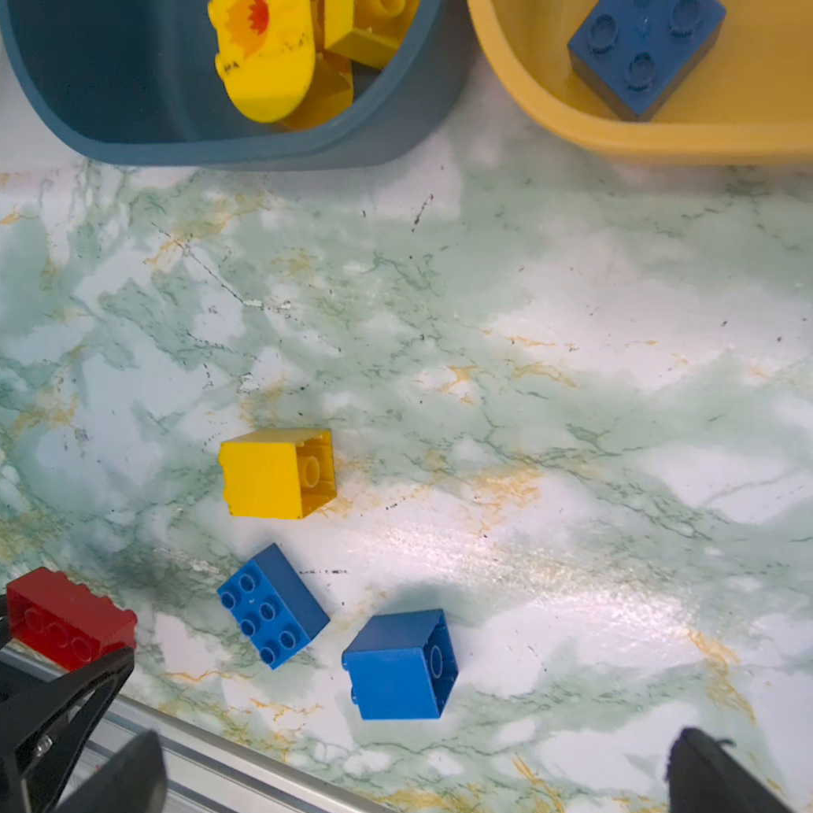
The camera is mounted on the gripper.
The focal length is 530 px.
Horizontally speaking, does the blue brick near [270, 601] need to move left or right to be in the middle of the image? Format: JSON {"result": "right"}
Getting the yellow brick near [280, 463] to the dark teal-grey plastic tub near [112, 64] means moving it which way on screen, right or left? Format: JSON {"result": "left"}
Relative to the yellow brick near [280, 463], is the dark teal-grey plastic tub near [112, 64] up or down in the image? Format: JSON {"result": "up"}
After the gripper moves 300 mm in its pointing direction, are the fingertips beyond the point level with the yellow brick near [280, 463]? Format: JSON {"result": true}
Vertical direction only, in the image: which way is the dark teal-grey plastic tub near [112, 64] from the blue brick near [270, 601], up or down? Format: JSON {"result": "up"}
